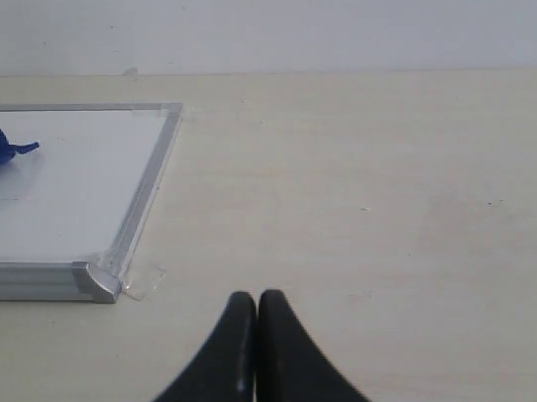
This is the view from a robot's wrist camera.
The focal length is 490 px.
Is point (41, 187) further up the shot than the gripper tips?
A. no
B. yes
B.
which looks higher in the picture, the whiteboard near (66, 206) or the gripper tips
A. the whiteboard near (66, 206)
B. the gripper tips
A.
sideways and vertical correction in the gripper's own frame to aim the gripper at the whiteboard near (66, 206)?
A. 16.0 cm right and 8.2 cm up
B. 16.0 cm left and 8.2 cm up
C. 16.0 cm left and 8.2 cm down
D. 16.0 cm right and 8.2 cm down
C.
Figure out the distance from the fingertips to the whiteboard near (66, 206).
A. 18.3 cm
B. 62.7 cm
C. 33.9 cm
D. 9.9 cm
C.
